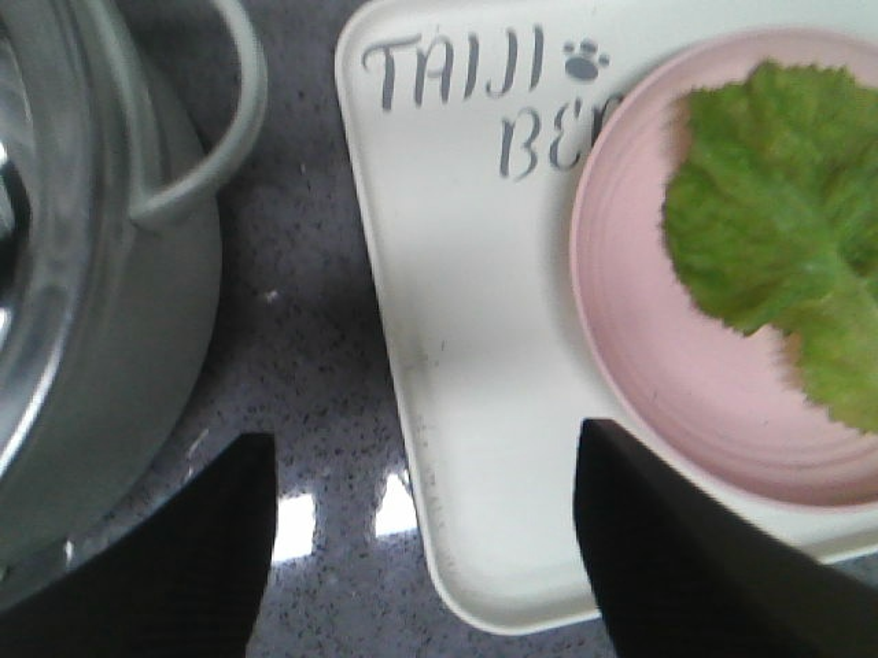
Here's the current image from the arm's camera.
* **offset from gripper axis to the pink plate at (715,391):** 0.126 m right; 0.069 m down
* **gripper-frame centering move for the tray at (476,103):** 0.027 m right; 0.044 m up
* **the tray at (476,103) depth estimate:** 0.287 m
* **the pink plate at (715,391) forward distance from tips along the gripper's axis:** 0.149 m
